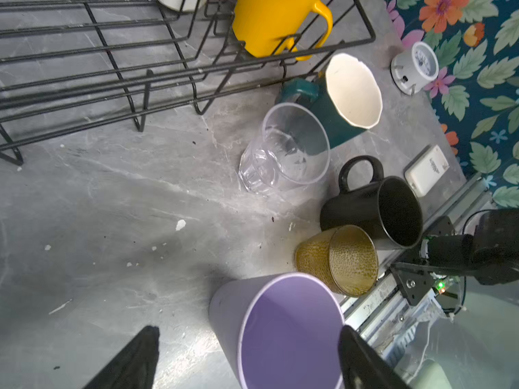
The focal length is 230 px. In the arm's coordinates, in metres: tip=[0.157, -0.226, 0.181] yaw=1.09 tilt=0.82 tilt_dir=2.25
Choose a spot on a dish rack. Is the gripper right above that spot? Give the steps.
Dish rack: at (8, 92)
Where the gripper would land: (184, 300)
Offset right in the image ≈ -0.178 m
Offset up in the image ≈ 0.183 m
Image right, in the arm's axes = (cos(yaw), sin(yaw)) = (cos(1.09), sin(1.09)) = (0.462, 0.887)
Image up, in the arm's axes = (-sin(yaw), cos(yaw)) = (-0.887, 0.462)
Move = offset right · image right + offset up · image up = -0.178 · (0.462, 0.887) + 0.183 · (-0.887, 0.462) = (-0.245, -0.073) m
Goal = tip + move = (0.157, -0.226) + (-0.245, -0.073) = (-0.088, -0.299) m
Length of the move = √((-0.245)² + (-0.073)²) = 0.256 m
Lined up (within 0.02 m)? 0.256 ≥ 0.02, so no
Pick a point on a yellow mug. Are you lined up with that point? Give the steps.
Yellow mug: at (266, 20)
Where the gripper would land: (184, 300)
Offset right in the image ≈ 0.062 m
Offset up in the image ≈ 0.295 m
Image right, in the arm's axes = (cos(yaw), sin(yaw)) = (cos(1.09), sin(1.09)) = (0.462, 0.887)
Image up, in the arm's axes = (-sin(yaw), cos(yaw)) = (-0.887, 0.462)
Move = offset right · image right + offset up · image up = 0.062 · (0.462, 0.887) + 0.295 · (-0.887, 0.462) = (-0.233, 0.191) m
Goal = tip + move = (0.157, -0.226) + (-0.233, 0.191) = (-0.076, -0.035) m
Length of the move = √((-0.233)² + 0.191²) = 0.301 m
Lined up (within 0.02 m)? 0.301 ≥ 0.02, so no
